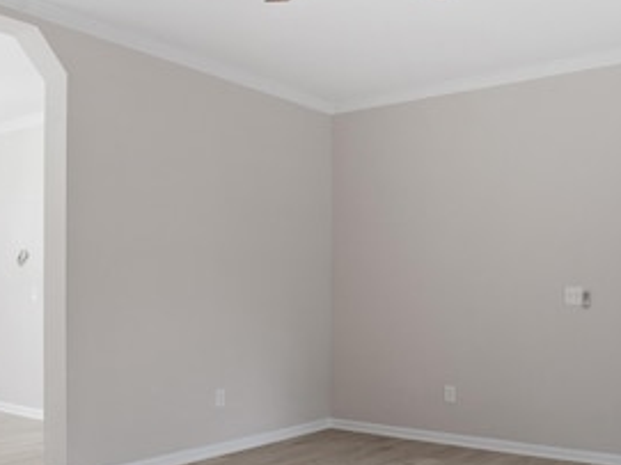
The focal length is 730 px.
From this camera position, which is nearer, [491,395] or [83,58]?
[83,58]

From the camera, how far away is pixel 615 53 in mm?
4931

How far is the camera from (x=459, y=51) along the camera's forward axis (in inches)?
195

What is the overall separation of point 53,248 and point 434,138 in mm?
2974

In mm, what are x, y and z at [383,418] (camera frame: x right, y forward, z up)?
(595, 5852, -1516)

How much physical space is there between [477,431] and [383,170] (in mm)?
2177

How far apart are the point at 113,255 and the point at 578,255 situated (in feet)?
10.1

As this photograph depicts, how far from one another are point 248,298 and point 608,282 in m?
2.50

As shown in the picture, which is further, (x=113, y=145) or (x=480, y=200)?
(x=480, y=200)

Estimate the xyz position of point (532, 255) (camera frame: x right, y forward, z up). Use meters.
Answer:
(1.57, 5.21, -0.17)

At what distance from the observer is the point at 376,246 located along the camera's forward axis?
6.00 m

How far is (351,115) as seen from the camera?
20.4ft

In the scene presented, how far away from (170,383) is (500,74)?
10.5ft

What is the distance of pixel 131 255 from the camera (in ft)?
15.1

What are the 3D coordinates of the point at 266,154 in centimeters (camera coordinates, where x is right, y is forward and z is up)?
(-34, 568, 59)

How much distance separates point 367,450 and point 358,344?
103cm

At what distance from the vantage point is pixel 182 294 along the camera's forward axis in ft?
16.1

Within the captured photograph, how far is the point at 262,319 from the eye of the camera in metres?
5.53

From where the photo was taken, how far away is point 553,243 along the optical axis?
16.8 ft

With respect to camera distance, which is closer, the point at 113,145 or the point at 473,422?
the point at 113,145

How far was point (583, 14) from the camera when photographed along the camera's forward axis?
4306 mm
